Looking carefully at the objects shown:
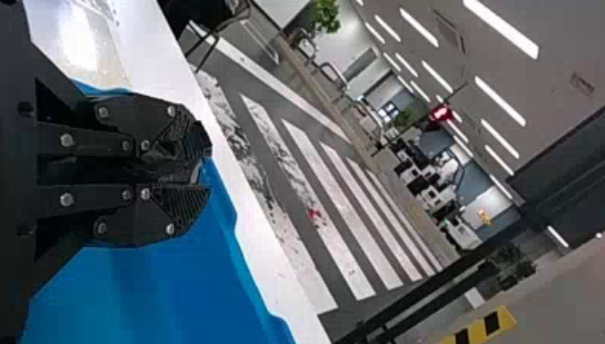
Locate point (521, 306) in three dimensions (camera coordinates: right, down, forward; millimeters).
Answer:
(1162, 713, 1723)

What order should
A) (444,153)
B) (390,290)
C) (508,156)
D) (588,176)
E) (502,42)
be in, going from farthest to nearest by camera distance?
(444,153) > (508,156) > (502,42) > (390,290) > (588,176)

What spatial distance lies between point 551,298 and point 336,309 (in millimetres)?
1161

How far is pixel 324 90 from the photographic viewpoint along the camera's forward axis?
7.683 meters

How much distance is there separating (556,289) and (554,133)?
4.150m

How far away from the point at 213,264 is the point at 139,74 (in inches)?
13.52

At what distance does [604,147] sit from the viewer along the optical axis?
1.143 metres

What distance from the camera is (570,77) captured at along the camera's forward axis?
136.82 inches

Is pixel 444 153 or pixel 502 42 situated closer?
pixel 502 42

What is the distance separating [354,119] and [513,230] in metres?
6.679

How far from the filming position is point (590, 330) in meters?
1.566

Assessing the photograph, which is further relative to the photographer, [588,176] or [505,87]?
[505,87]

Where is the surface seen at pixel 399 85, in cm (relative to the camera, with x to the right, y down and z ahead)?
(233.5, -207.8, 791.8)

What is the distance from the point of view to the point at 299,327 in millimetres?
371

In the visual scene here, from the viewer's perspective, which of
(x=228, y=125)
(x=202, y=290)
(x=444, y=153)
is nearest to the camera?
(x=202, y=290)

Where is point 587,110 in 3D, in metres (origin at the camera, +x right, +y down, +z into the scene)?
(3.235, -0.701, 3.625)

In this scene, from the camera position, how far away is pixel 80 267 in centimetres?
23.7

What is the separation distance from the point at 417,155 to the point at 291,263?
7.086 meters

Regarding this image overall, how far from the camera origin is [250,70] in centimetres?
441.9

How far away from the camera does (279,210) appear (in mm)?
2354

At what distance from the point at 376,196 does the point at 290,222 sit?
10.798ft

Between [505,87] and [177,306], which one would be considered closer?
[177,306]

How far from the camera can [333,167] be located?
440.8 centimetres
